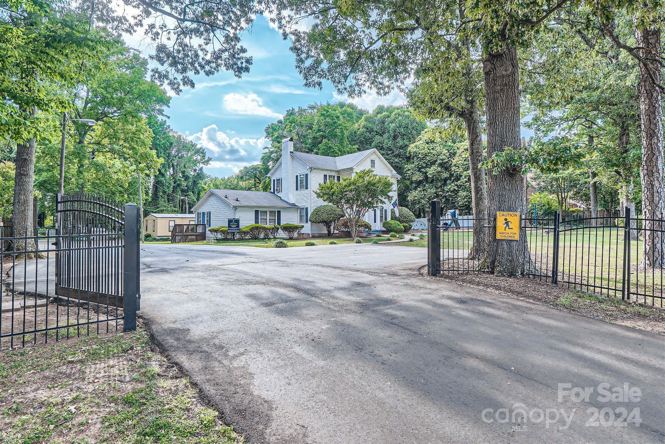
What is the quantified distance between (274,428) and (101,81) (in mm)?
24087

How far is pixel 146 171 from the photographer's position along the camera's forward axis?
958 inches

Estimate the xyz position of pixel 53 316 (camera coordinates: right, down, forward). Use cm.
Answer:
(-451, 153, 534)

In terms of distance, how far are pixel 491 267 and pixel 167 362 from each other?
7.24m

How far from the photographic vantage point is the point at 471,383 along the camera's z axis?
3.17m

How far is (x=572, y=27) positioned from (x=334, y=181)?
1621 cm

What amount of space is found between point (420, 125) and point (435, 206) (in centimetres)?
3942

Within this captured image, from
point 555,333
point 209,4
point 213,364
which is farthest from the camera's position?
point 209,4

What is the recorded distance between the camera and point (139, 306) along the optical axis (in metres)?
5.11

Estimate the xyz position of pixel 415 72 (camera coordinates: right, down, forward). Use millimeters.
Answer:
(2909, -5264, 11609)

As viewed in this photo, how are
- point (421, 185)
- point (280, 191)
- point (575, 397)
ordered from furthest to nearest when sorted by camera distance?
point (421, 185) > point (280, 191) > point (575, 397)

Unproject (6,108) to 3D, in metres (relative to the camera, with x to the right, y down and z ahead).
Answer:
(-6.90, -2.40, 6.98)

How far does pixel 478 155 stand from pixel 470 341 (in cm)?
845

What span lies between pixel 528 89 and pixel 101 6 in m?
14.3

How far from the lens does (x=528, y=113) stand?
15.6 metres

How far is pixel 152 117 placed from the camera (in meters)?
39.7

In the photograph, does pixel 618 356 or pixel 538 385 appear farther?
pixel 618 356

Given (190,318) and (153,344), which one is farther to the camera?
(190,318)

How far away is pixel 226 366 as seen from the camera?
3.51 metres

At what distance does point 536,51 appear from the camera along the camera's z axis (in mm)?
11703

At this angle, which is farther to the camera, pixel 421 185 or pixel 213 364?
pixel 421 185

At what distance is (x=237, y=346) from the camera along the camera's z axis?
159 inches

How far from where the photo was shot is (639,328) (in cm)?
481
